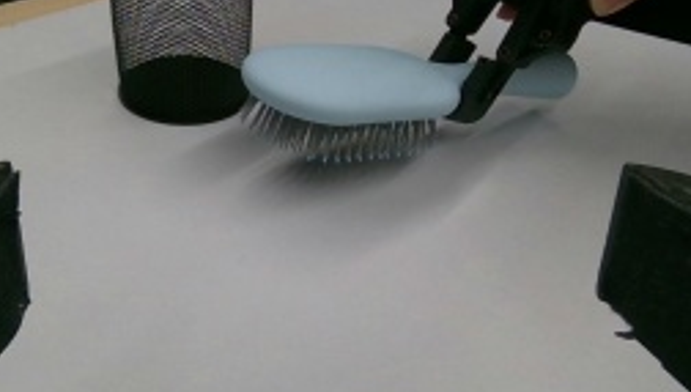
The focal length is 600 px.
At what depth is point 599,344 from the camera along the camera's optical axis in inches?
9.89

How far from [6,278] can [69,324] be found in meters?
0.15

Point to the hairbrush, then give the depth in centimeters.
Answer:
[352, 86], 28.9 centimeters

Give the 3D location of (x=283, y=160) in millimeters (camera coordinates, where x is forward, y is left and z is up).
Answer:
(326, 35, 20)

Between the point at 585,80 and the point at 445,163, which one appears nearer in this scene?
the point at 445,163

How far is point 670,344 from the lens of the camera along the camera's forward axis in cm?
8.8

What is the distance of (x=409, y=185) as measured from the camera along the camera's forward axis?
12.73 inches

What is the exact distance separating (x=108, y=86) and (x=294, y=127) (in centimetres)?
14.7

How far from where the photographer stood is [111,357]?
20.7 centimetres

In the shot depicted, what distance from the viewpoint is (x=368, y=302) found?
25.0 centimetres

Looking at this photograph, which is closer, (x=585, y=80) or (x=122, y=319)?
(x=122, y=319)

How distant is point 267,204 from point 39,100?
167mm

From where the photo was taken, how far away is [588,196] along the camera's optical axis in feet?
1.11

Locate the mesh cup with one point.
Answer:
(182, 12)

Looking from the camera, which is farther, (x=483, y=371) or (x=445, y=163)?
(x=445, y=163)

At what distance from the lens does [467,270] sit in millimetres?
275

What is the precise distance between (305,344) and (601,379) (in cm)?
11.2

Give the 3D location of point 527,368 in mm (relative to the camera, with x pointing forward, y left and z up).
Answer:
(236, -68, -65)

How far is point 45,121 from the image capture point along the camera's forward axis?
32.3cm
